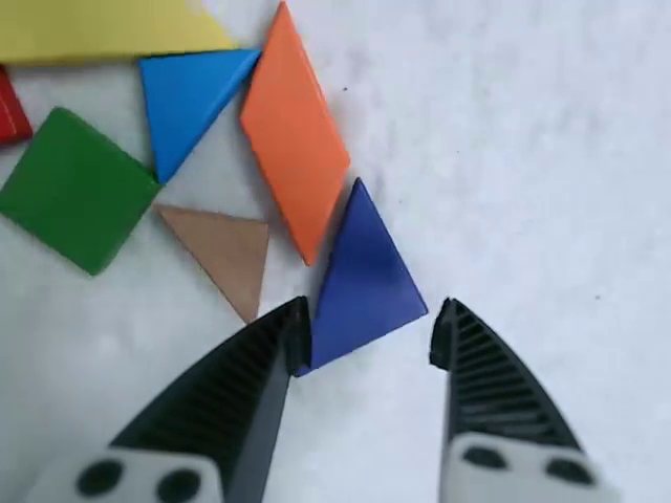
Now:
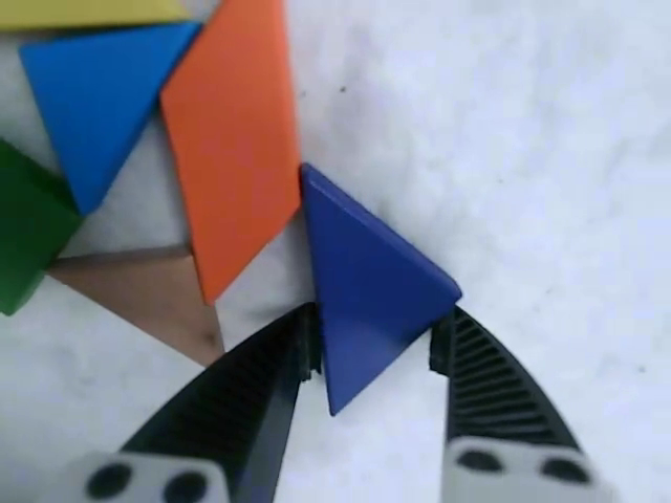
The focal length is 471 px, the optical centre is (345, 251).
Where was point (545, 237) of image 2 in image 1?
[497, 196]
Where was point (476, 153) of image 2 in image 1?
[440, 133]
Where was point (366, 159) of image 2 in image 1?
[363, 140]
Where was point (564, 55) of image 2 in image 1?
[492, 65]
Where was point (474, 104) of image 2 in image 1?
[436, 98]
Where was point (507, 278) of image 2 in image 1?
[474, 230]
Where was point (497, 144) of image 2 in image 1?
[454, 126]
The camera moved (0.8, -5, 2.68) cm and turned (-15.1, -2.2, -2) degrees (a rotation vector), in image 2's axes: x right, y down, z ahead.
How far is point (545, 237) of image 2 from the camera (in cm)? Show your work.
Same point in image 1: (497, 196)
Lens distortion: small
Corrected for the turn = (497, 196) rotated by (15.1, 2.2, 2) degrees = (533, 68)
Shift in y = 68 - 237 = -169 px
Pixels from centre = 68 - 251 = -183 px
Depth = (focal length × move down - pixels from centre × move ahead) / shift = (471 × (-5) - (-183) × 2.68) / (-169) = (-2355 - (-490.44)) / (-169) = -1864.56 / (-169) = 11.0 cm
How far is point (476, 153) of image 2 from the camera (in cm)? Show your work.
Same point in image 1: (440, 133)
Lens distortion: small
Corrected for the turn = (440, 133) rotated by (15.1, 2.2, 2) degrees = (478, -9)
Shift in y = -9 - 153 = -162 px
Pixels from centre = -9 - 251 = -260 px
Depth = (focal length × move down - pixels from centre × move ahead) / shift = (471 × (-5) - (-260) × 2.68) / (-162) = (-2355 - (-696.8)) / (-162) = -1658.2 / (-162) = 10.2 cm
